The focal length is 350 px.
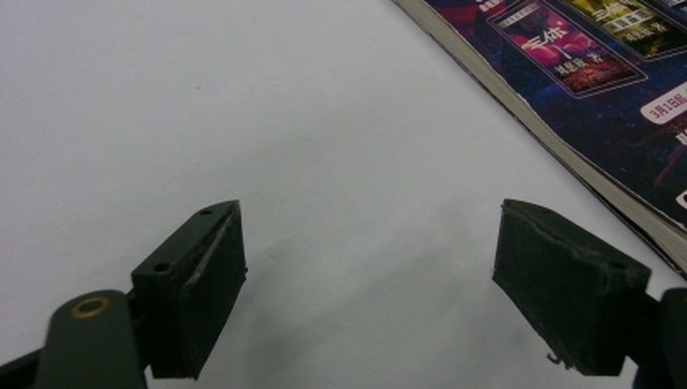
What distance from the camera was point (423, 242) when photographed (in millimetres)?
122

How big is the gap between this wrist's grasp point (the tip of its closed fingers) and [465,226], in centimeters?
3.7

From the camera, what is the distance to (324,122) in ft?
0.482

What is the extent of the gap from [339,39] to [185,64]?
73 millimetres

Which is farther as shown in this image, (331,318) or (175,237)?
(331,318)

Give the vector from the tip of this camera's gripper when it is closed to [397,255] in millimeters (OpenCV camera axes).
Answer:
(9, 13, 6)

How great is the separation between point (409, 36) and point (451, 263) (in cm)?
11.9

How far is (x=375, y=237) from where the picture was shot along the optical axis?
0.402 feet

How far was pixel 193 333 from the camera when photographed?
0.218 feet

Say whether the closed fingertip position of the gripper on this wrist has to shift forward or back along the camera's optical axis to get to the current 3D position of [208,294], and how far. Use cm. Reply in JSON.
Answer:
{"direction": "back", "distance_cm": 4.1}

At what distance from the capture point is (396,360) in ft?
0.338

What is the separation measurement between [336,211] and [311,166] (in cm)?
2.2

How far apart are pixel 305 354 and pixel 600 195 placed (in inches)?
4.82

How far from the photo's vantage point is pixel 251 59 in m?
0.163

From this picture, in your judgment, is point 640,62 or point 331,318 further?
point 640,62

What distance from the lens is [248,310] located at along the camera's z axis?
0.108 m

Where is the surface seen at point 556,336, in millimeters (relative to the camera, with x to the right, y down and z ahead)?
(44, 29, 72)

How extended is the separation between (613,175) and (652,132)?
1.34 inches

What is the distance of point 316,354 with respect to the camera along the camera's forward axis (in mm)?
103

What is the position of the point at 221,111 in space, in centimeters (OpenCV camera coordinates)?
(-5.1, -3.5, 14.7)

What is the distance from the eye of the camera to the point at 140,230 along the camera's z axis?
4.70 inches

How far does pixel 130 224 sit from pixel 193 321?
71 millimetres

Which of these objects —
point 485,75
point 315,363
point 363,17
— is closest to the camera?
point 315,363

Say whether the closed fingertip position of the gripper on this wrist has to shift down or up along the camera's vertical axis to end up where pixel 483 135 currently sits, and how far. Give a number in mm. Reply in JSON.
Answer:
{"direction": "up", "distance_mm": 32}

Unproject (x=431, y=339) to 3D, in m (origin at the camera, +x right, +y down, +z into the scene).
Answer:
(0.027, 0.044, 0.106)

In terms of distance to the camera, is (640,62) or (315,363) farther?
(640,62)

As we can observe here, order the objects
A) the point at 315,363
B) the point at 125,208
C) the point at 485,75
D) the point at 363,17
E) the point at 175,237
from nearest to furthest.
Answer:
1. the point at 175,237
2. the point at 315,363
3. the point at 125,208
4. the point at 485,75
5. the point at 363,17
